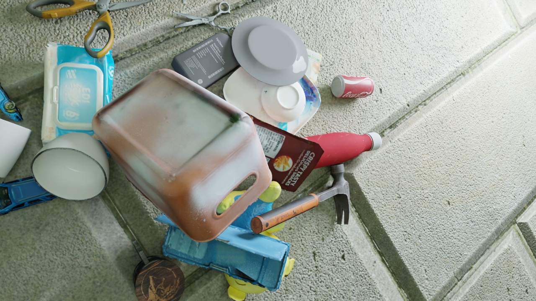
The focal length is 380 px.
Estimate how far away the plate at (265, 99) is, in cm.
84.1
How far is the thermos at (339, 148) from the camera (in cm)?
88.3
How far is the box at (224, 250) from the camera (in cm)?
67.4
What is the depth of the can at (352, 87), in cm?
93.7
